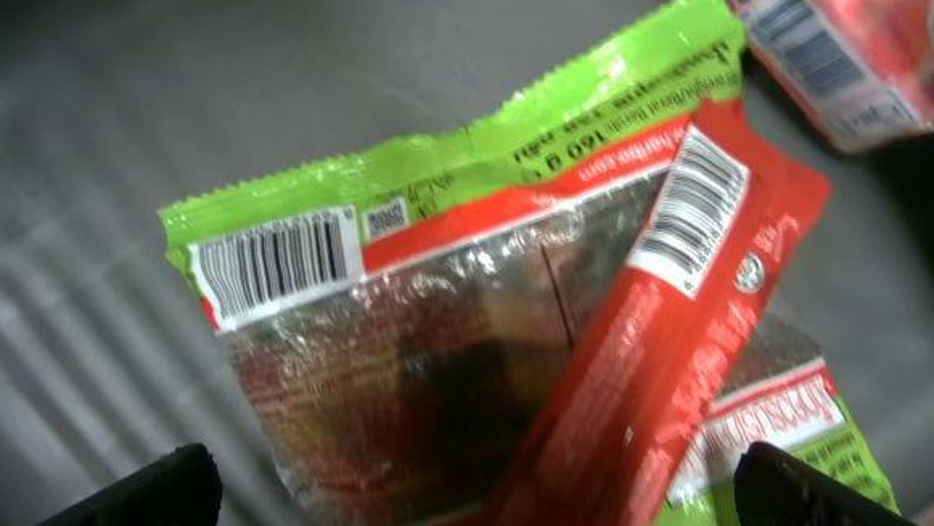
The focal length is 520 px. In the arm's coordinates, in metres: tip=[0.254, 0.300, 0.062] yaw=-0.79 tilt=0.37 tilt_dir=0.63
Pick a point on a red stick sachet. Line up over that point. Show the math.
Red stick sachet: at (573, 505)
Going straight down, the gripper lands at: (472, 444)
Gap right in the image: about 0.018 m
Gap up in the image: about -0.006 m
Image right, in the arm's axes = (cos(yaw), sin(yaw)) = (cos(-0.79), sin(-0.79)) = (0.704, -0.710)
Image up, in the arm's axes = (-sin(yaw), cos(yaw)) = (0.710, 0.704)
Move = gap right * image right + gap up * image up = 0.018 * (0.704, -0.710) + (-0.006) * (0.710, 0.704) = (0.008, -0.017) m
New position = tip + move = (0.254, 0.300) + (0.008, -0.017) = (0.262, 0.283) m
Distance to move = sqrt(0.008^2 + (-0.017)^2) = 0.019 m
Already lined up (within 0.02 m)? 0.019 < 0.02, so yes
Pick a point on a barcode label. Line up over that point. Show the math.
Barcode label: at (706, 182)
Going straight down, the gripper lands at: (472, 444)
Gap right in the image: about 0.046 m
Gap up in the image: about 0.055 m
Image right, in the arm's axes = (cos(yaw), sin(yaw)) = (cos(-0.79), sin(-0.79)) = (0.704, -0.710)
Image up, in the arm's axes = (-sin(yaw), cos(yaw)) = (0.710, 0.704)
Move = gap right * image right + gap up * image up = 0.046 * (0.704, -0.710) + 0.055 * (0.710, 0.704) = (0.071, 0.006) m
New position = tip + move = (0.254, 0.300) + (0.071, 0.006) = (0.325, 0.306) m
Distance to move = sqrt(0.071^2 + 0.006^2) = 0.071 m
Already lined up (within 0.02 m)? 0.071 >= 0.02, so no
